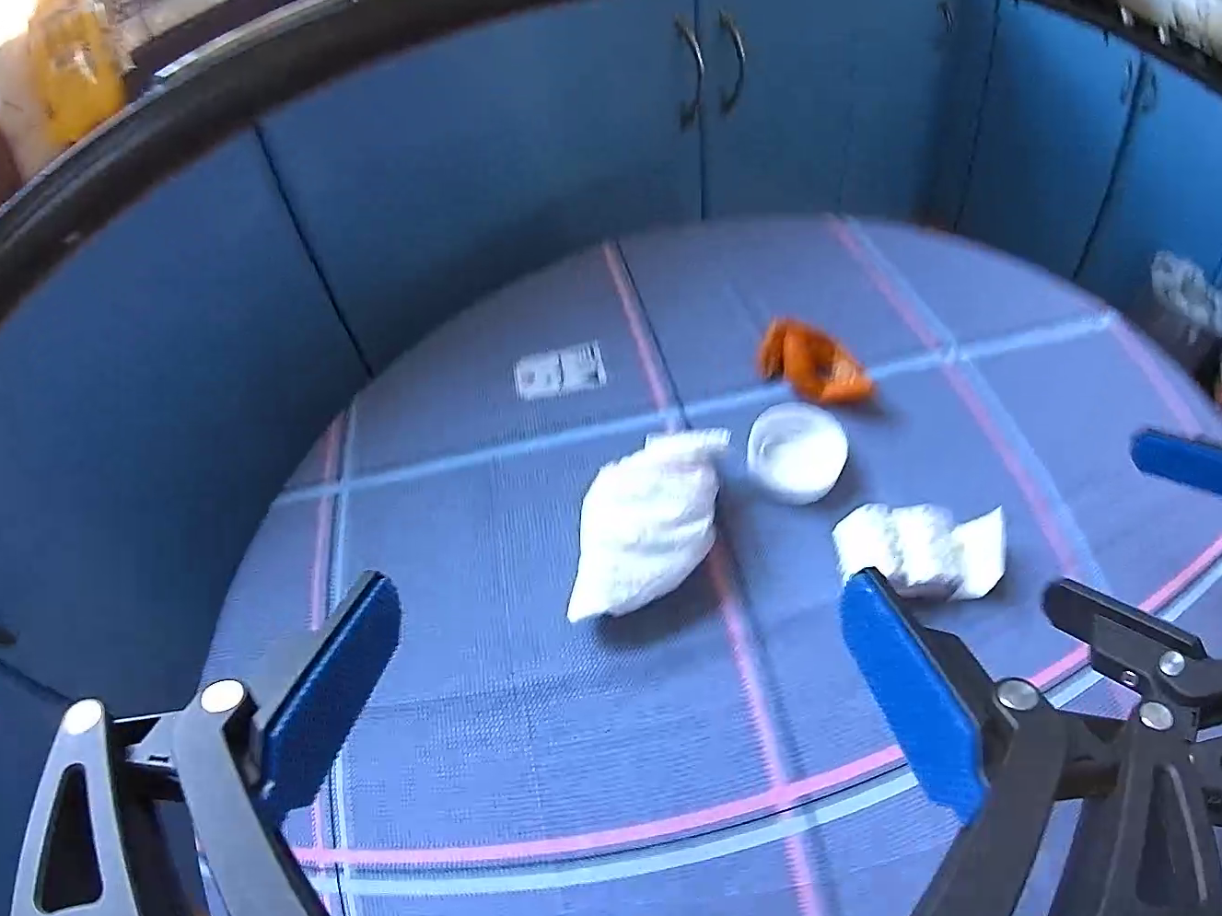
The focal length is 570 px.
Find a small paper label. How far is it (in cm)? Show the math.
Location: (559, 373)
Opposite edges: (514, 383), (603, 363)
Size in the image = √((603 - 514)² + (383 - 363)²) = 91 px
Actual size ≈ 4.4 cm
Depth = focal length × actual size / size in the image = 570 × 4.4 / 91 = 27.6 cm
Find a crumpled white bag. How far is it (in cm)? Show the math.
Location: (648, 523)
Opposite edges: (636, 610), (660, 434)
Size in the image = √((660 - 636)² + (610 - 434)²) = 178 px
Actual size ≈ 6.4 cm
Depth = focal length × actual size / size in the image = 570 × 6.4 / 178 = 20.5 cm
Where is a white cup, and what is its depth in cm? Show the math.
Location: (796, 450)
Opposite edges: (749, 432), (841, 473)
Size in the image = √((841 - 749)² + (473 - 432)²) = 101 px
Actual size ≈ 4.1 cm
Depth = focal length × actual size / size in the image = 570 × 4.1 / 101 = 23.1 cm
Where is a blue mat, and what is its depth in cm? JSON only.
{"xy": [529, 710], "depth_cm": 17.3}
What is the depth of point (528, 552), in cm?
21.2
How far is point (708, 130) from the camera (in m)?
0.488
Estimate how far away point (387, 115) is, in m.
0.272
